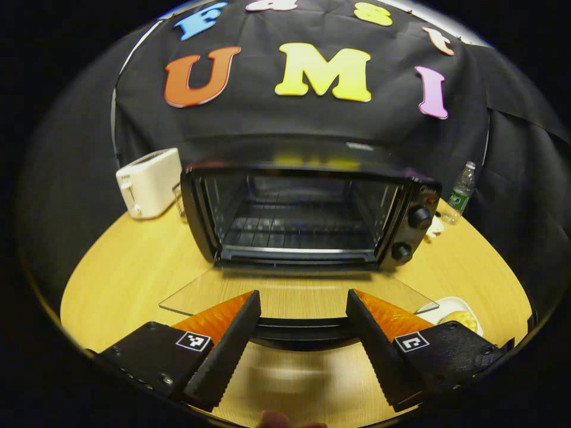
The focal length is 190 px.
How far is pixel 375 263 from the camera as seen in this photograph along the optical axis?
0.811ft

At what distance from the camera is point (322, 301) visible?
0.751 feet

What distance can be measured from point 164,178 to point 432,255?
2.153 ft

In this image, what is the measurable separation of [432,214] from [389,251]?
0.270ft

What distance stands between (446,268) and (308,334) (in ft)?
1.015

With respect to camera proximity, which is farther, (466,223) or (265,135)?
(265,135)

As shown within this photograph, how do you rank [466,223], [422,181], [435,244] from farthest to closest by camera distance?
[466,223] > [435,244] > [422,181]

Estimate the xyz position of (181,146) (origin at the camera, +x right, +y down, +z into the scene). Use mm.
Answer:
(-378, -272, 568)

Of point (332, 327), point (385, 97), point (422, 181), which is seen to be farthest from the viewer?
point (385, 97)

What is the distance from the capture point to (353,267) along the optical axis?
0.251 meters

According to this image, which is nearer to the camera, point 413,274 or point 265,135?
point 413,274

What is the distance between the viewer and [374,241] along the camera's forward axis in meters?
0.247

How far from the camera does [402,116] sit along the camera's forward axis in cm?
49.8

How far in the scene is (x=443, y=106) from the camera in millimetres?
429

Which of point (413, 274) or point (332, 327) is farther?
point (413, 274)

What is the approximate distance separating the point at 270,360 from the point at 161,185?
481 mm

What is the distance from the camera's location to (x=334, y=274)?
267 mm

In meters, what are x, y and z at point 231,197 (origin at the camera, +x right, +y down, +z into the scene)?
(-0.091, -0.032, 0.307)

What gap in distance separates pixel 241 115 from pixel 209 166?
1.543ft

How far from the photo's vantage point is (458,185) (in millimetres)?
326

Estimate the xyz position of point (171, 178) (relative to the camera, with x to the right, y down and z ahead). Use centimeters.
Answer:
(-32.6, -11.4, 46.2)

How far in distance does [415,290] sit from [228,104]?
73.3 centimetres

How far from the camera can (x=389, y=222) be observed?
0.691 ft
